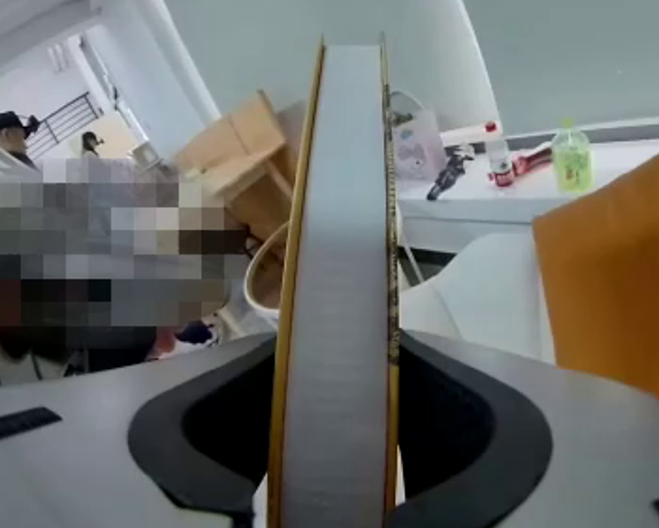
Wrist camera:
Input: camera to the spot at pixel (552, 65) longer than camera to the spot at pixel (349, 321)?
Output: yes
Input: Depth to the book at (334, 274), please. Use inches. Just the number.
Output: 3.9
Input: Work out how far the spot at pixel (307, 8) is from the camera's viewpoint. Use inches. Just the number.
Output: 33.8
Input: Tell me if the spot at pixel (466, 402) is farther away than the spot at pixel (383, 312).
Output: no
